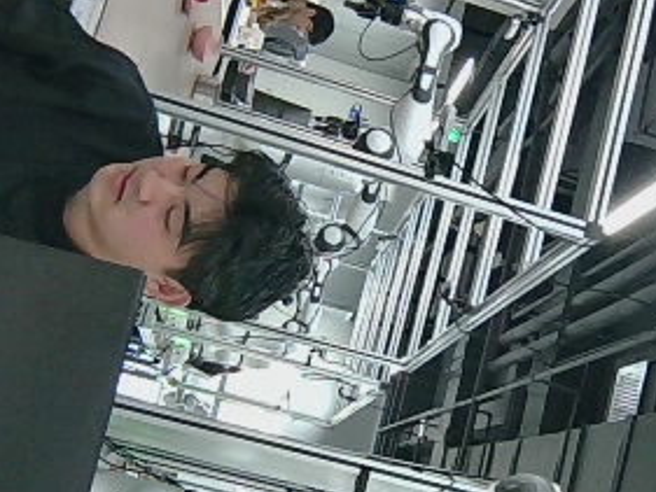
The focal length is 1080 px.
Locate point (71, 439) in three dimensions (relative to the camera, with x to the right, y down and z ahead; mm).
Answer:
(-153, 116, 659)

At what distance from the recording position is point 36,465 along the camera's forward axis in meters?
0.66

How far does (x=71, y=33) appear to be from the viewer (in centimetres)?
145.5

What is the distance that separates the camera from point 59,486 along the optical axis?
2.148 ft

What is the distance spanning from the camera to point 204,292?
1337mm

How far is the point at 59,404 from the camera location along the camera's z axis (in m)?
0.66

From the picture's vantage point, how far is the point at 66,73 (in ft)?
4.76

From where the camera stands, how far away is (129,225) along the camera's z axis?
4.317 ft

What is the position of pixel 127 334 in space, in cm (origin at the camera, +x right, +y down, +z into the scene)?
(-12.1, 5.5, 67.3)

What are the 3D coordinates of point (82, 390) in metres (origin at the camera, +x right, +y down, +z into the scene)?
(-0.146, 0.087, 0.664)

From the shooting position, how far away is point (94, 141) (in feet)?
4.76

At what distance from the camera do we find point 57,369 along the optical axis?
2.186 feet
